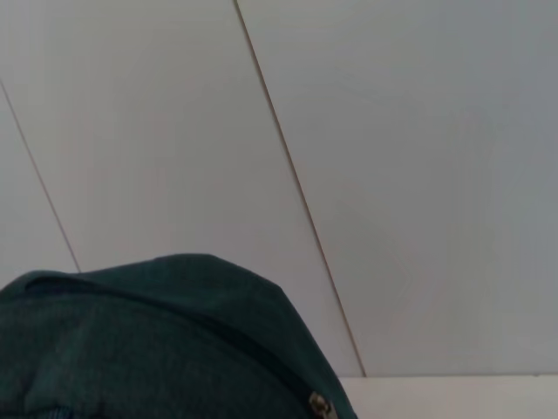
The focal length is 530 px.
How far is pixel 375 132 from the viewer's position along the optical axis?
0.403 metres

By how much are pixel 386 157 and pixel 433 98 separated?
0.056 m

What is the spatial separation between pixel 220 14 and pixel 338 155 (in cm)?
15.7

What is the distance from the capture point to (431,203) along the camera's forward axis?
1.300 ft

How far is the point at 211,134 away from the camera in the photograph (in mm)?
492

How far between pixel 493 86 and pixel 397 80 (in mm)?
66

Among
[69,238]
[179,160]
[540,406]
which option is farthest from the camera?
[69,238]

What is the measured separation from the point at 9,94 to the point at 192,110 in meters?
0.294

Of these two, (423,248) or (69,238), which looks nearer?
(423,248)

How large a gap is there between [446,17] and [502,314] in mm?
214

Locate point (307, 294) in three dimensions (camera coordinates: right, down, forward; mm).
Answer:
(21, 77, 487)

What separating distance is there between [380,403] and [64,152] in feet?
1.454

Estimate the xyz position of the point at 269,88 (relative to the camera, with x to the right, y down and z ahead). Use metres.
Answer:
(-0.013, -0.103, 0.442)

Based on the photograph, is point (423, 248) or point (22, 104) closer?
point (423, 248)

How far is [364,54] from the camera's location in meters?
0.390

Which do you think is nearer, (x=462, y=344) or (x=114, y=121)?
(x=462, y=344)

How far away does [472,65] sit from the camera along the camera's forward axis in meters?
0.355

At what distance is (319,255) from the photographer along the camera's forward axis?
46.9cm

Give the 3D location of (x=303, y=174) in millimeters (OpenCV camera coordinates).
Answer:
(16, -32, 449)

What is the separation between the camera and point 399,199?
1.340 feet

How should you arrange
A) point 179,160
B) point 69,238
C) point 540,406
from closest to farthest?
point 540,406 < point 179,160 < point 69,238

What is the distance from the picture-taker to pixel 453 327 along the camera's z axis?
1.356ft

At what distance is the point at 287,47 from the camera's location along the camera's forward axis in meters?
0.421
